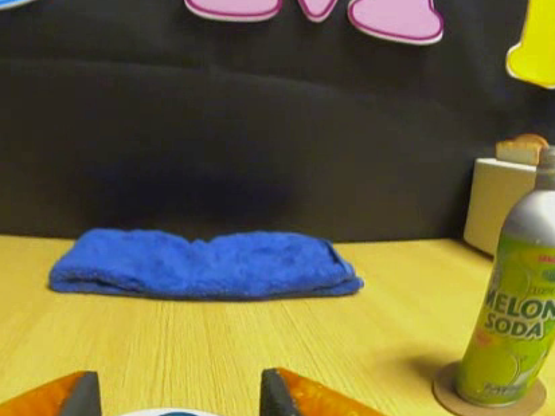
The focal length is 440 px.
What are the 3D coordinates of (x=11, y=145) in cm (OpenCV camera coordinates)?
(-33.2, -8.9, 46.1)

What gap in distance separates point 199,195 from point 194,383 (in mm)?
326

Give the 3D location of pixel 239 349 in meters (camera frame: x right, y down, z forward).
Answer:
(-0.026, 0.128, 0.325)

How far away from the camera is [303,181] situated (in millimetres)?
576

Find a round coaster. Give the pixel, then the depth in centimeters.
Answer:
(493,413), 22.9 centimeters

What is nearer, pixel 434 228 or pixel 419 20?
pixel 419 20

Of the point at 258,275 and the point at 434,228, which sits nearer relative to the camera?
the point at 258,275

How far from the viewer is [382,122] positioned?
0.568 metres

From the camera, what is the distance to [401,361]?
1.034ft

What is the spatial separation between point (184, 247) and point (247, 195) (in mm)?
116

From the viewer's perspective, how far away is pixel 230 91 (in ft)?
1.645

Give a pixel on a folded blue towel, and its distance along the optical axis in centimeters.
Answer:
(202, 263), 47.1 centimeters

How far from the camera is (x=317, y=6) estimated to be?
1.572 ft

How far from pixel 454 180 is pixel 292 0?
386 mm

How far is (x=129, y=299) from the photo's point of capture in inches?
15.73

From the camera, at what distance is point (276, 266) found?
471 millimetres

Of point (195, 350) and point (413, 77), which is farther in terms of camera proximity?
point (413, 77)

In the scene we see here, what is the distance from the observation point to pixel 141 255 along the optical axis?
470 millimetres

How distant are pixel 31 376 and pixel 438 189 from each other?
23.51 inches
